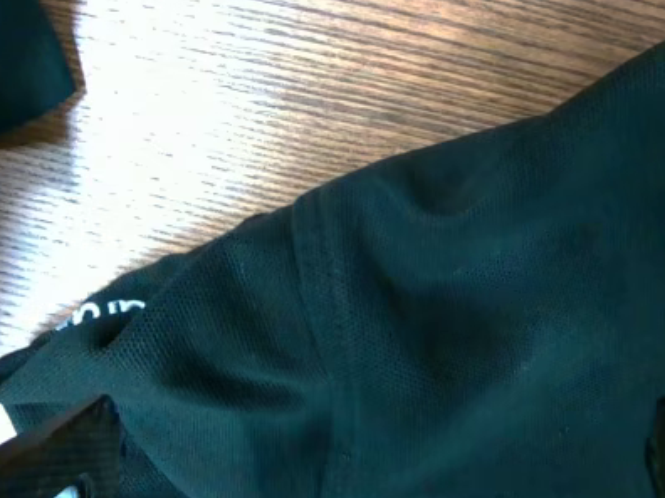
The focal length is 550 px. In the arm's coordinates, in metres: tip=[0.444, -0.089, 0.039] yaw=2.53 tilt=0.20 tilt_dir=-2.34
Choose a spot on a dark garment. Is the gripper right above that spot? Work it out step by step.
Dark garment: at (393, 366)
Spot straight below the gripper: (380, 346)
Offset right in the picture ≈ 0.003 m
Offset up in the picture ≈ -0.005 m
Picture right, in the arm's axes = (cos(yaw), sin(yaw)) = (cos(2.53), sin(2.53)) = (-0.819, 0.574)
Picture up, in the arm's axes = (-sin(yaw), cos(yaw)) = (-0.574, -0.819)
Move = offset right × picture right + offset up × picture up = 0.003 × (-0.819, 0.574) + (-0.005) × (-0.574, -0.819) = (0.000, 0.006) m
New position = tip + move = (0.444, -0.089) + (0.000, 0.006) = (0.444, -0.083) m
Length of the move = √(0.000² + 0.006²) = 0.006 m
Lined up (within 0.02 m)? 0.006 < 0.02, so yes
